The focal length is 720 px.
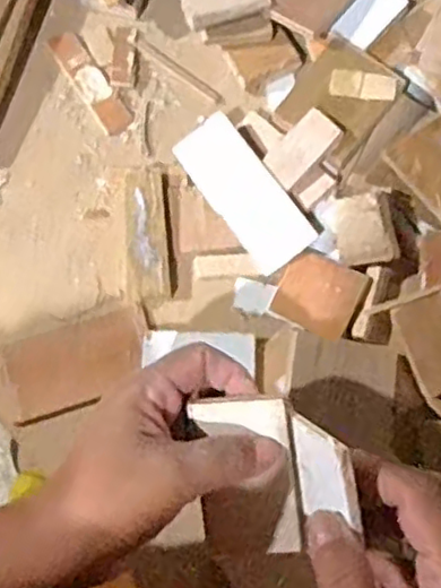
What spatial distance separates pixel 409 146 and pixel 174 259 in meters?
0.18

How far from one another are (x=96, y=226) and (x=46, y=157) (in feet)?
0.21

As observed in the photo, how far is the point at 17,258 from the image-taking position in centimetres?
49.2

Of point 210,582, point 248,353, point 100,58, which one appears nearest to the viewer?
point 210,582

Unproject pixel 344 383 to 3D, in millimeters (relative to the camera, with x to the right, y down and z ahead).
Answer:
(74, 53, 448)

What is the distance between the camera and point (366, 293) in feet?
1.56

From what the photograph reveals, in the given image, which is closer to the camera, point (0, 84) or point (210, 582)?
point (210, 582)

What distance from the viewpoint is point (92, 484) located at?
1.063 ft

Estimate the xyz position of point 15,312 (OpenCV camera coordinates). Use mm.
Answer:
(-139, 12, 483)

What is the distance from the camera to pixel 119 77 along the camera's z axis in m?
0.52

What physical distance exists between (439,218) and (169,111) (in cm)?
20.3

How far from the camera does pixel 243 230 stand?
491 mm

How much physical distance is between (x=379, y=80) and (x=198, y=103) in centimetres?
12.8

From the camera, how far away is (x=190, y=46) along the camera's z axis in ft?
1.74

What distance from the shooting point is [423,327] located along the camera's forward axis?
459mm

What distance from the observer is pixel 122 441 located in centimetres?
33.4

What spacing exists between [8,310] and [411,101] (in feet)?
1.04

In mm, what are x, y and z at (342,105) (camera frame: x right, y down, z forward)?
(82, -128, 485)

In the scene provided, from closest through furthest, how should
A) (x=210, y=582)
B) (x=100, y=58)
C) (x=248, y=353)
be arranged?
(x=210, y=582) → (x=248, y=353) → (x=100, y=58)

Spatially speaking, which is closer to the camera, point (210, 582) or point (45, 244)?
point (210, 582)

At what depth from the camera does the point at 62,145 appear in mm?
512

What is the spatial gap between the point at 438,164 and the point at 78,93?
0.26 m
